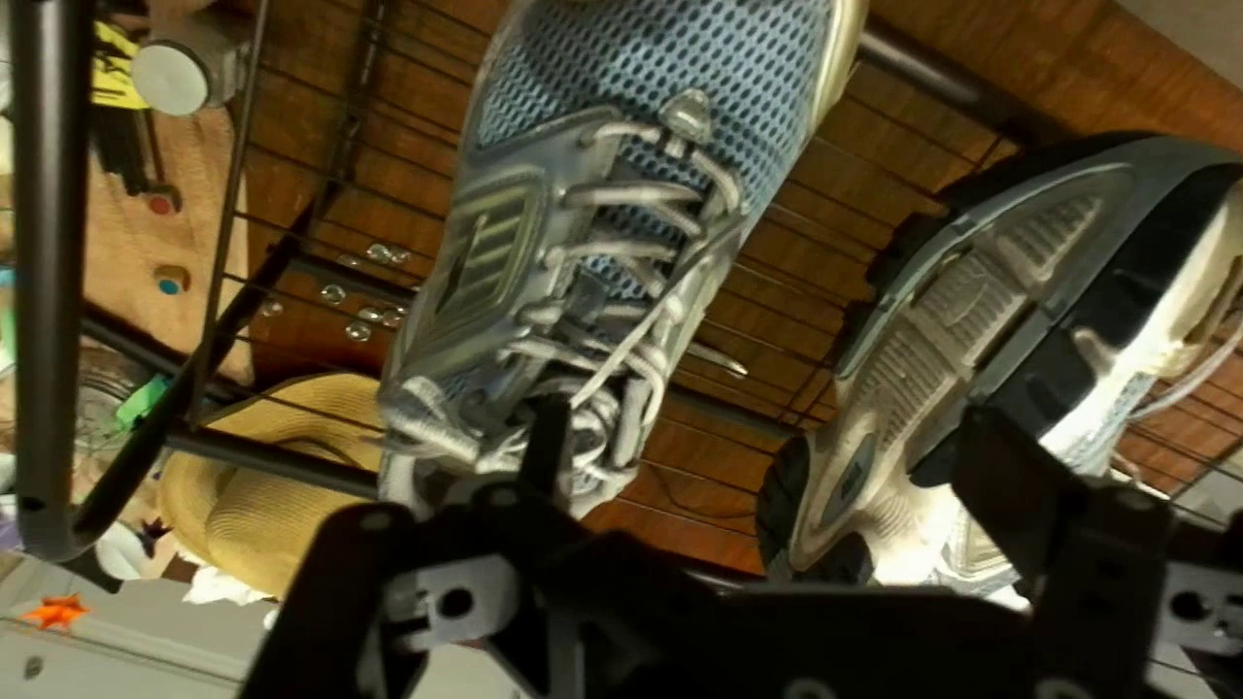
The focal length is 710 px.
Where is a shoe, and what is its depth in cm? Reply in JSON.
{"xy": [1059, 292], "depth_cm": 22.2}
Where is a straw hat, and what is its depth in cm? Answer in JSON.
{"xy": [244, 515], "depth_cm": 67.2}
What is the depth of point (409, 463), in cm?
24.6
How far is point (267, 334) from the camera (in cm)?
68.5
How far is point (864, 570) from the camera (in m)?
0.295
